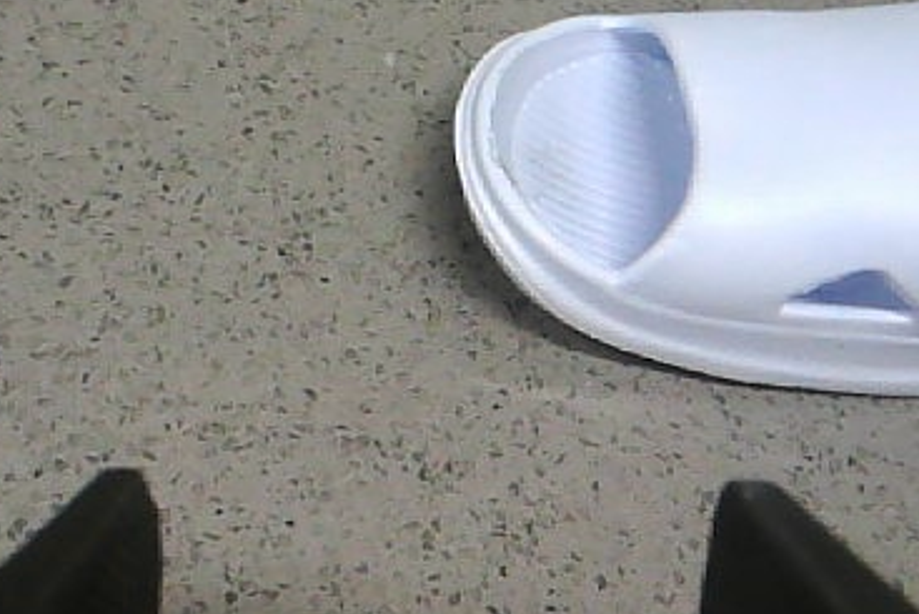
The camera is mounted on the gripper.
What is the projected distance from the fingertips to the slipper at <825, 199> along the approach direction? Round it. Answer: around 15 centimetres
